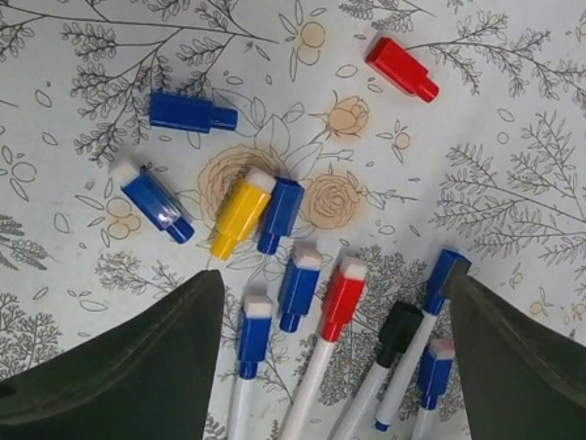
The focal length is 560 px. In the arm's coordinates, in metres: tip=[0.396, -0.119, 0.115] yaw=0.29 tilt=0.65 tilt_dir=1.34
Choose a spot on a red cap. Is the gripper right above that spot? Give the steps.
Red cap: pixel (347, 279)
Spot straight below the gripper: (260, 189)
Error right in the image ≈ 0.038 m
Error up in the image ≈ -0.047 m
Image right, in the arm's axes = (cos(yaw), sin(yaw)) = (cos(0.29), sin(0.29)) = (0.958, 0.286)
Image up, in the arm's axes = (-sin(yaw), cos(yaw)) = (-0.286, 0.958)
Move = error right × image right + error up × image up = 0.038 × (0.958, 0.286) + (-0.047) × (-0.286, 0.958) = (0.050, -0.034) m
Goal = tip + move = (0.396, -0.119) + (0.050, -0.034) = (0.446, -0.153) m
Distance to move = √(0.050² + (-0.034)²) = 0.060 m
Lined up (within 0.02 m)? 0.060 ≥ 0.02, so no
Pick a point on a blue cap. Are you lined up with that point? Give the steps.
Blue cap: pixel (281, 211)
Spot straight below the gripper: (260, 189)
Error right in the image ≈ 0.009 m
Error up in the image ≈ -0.010 m
Image right, in the arm's axes = (cos(yaw), sin(yaw)) = (cos(0.29), sin(0.29)) = (0.958, 0.286)
Image up, in the arm's axes = (-sin(yaw), cos(yaw)) = (-0.286, 0.958)
Move = error right × image right + error up × image up = 0.009 × (0.958, 0.286) + (-0.010) × (-0.286, 0.958) = (0.011, -0.007) m
Goal = tip + move = (0.396, -0.119) + (0.011, -0.007) = (0.407, -0.126) m
Distance to move = √(0.011² + (-0.007)²) = 0.013 m
Lined up (within 0.02 m)? 0.013 < 0.02, so yes
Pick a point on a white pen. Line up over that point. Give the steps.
White pen: pixel (254, 331)
Spot straight below the gripper: (260, 189)
Error right in the image ≈ -0.006 m
Error up in the image ≈ -0.066 m
Image right, in the arm's axes = (cos(yaw), sin(yaw)) = (cos(0.29), sin(0.29)) = (0.958, 0.286)
Image up, in the arm's axes = (-sin(yaw), cos(yaw)) = (-0.286, 0.958)
Move = error right × image right + error up × image up = -0.006 × (0.958, 0.286) + (-0.066) × (-0.286, 0.958) = (0.013, -0.065) m
Goal = tip + move = (0.396, -0.119) + (0.013, -0.065) = (0.409, -0.184) m
Distance to move = √(0.013² + (-0.065)²) = 0.066 m
Lined up before the move (within 0.02 m)? 0.066 ≥ 0.02, so no
